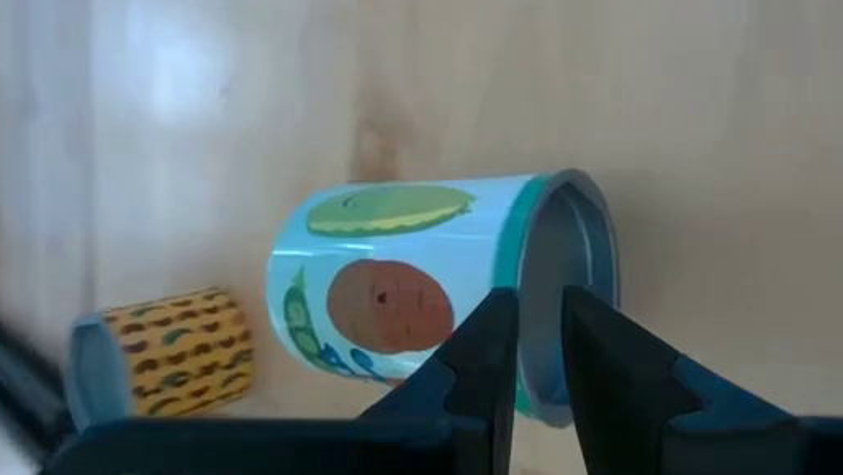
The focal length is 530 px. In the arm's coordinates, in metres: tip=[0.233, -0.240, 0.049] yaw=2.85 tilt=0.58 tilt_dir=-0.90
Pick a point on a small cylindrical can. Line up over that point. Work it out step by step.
Small cylindrical can: at (396, 251)
Going straight down, the gripper lands at: (599, 281)
Gap right in the picture ≈ -0.035 m
Gap up in the picture ≈ 0.010 m
Picture right, in the arm's axes = (cos(yaw), sin(yaw)) = (cos(2.85), sin(2.85)) = (-0.958, 0.287)
Picture up, in the arm's axes = (-sin(yaw), cos(yaw)) = (-0.287, -0.958)
Move = gap right × picture right + gap up × picture up = -0.035 × (-0.958, 0.287) + 0.010 × (-0.287, -0.958) = (0.031, -0.020) m
Target = tip + move = (0.233, -0.240) + (0.031, -0.020) = (0.264, -0.260) m
Distance to move = √(0.031² + (-0.020)²) = 0.037 m
Lined up already (within 0.02 m)? 0.037 ≥ 0.02, so no
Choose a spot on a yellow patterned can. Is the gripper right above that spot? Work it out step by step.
Yellow patterned can: at (159, 366)
Going straight down, the gripper lands at: (599, 281)
Gap right in the picture ≈ -0.196 m
Gap up in the picture ≈ -0.050 m
Picture right, in the arm's axes = (cos(yaw), sin(yaw)) = (cos(2.85), sin(2.85)) = (-0.958, 0.287)
Picture up, in the arm's axes = (-sin(yaw), cos(yaw)) = (-0.287, -0.958)
Move = gap right × picture right + gap up × picture up = -0.196 × (-0.958, 0.287) + (-0.050) × (-0.287, -0.958) = (0.202, -0.008) m
Target = tip + move = (0.233, -0.240) + (0.202, -0.008) = (0.435, -0.248) m
Distance to move = √(0.202² + (-0.008)²) = 0.202 m
Lined up (within 0.02 m)? 0.202 ≥ 0.02, so no
